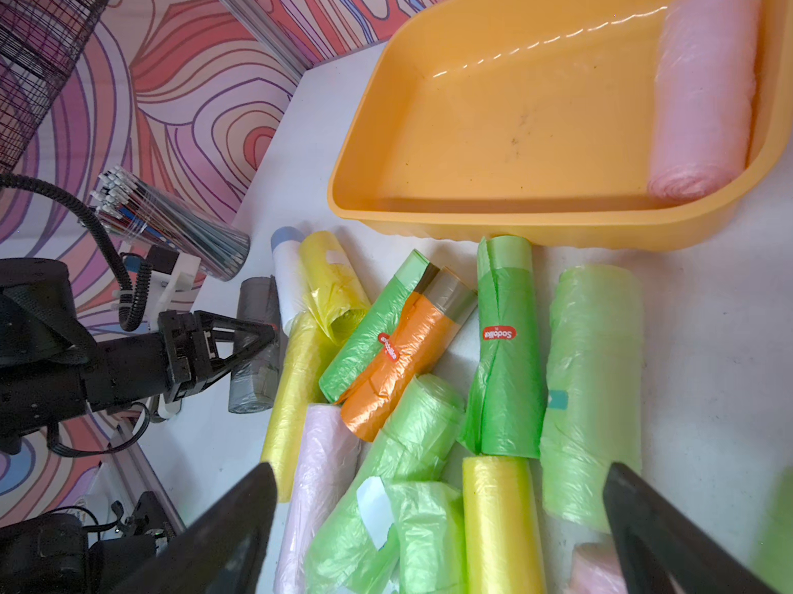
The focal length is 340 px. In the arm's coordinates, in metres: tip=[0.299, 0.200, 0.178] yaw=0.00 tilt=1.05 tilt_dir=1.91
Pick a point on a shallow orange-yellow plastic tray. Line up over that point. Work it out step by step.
Shallow orange-yellow plastic tray: at (498, 139)
Where the gripper would land: (552, 484)
Gap right in the image ≈ -0.018 m
Gap up in the image ≈ 0.295 m
Image right, in the arm's axes = (cos(yaw), sin(yaw)) = (cos(0.00), sin(0.00)) = (1.000, 0.000)
Image up, in the arm's axes = (-sin(yaw), cos(yaw)) = (0.000, 1.000)
Move = gap right * image right + gap up * image up = -0.018 * (1.000, 0.000) + 0.295 * (0.000, 1.000) = (-0.018, 0.295) m
Goal = tip + move = (0.299, 0.200) + (-0.018, 0.295) = (0.281, 0.495) m
Length of the move = sqrt((-0.018)^2 + 0.295^2) = 0.296 m
Lined up already (within 0.02 m)? 0.296 >= 0.02, so no
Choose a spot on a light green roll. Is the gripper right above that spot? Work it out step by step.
Light green roll: at (590, 437)
Where the gripper would land: (552, 484)
Gap right in the image ≈ 0.024 m
Gap up in the image ≈ 0.021 m
Image right, in the arm's axes = (cos(yaw), sin(yaw)) = (cos(0.00), sin(0.00)) = (1.000, 0.000)
Image up, in the arm's axes = (-sin(yaw), cos(yaw)) = (0.000, 1.000)
Move = gap right * image right + gap up * image up = 0.024 * (1.000, 0.000) + 0.021 * (0.000, 1.000) = (0.024, 0.021) m
Goal = tip + move = (0.299, 0.200) + (0.024, 0.021) = (0.323, 0.221) m
Length of the move = sqrt(0.024^2 + 0.021^2) = 0.032 m
Lined up (within 0.02 m)? 0.032 >= 0.02, so no
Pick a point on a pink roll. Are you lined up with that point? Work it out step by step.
Pink roll: at (709, 39)
Where the gripper would land: (552, 484)
Gap right in the image ≈ 0.143 m
Gap up in the image ≈ 0.241 m
Image right, in the arm's axes = (cos(yaw), sin(yaw)) = (cos(0.00), sin(0.00)) = (1.000, 0.000)
Image up, in the arm's axes = (-sin(yaw), cos(yaw)) = (0.000, 1.000)
Move = gap right * image right + gap up * image up = 0.143 * (1.000, 0.000) + 0.241 * (0.000, 1.000) = (0.143, 0.241) m
Goal = tip + move = (0.299, 0.200) + (0.143, 0.241) = (0.442, 0.441) m
Length of the move = sqrt(0.143^2 + 0.241^2) = 0.280 m
Lined up (within 0.02 m)? 0.280 >= 0.02, so no
